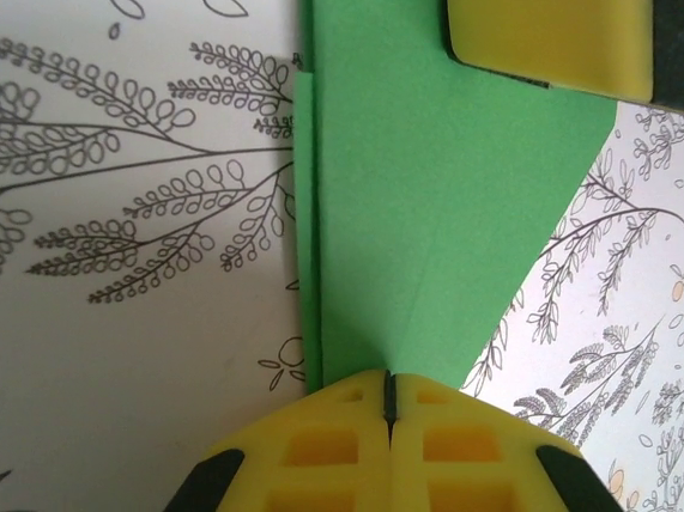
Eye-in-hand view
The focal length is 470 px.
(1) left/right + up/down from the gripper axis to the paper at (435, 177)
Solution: Right: 0.9 cm / up: 3.9 cm.
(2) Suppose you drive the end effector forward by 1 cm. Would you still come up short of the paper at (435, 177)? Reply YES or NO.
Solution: YES.
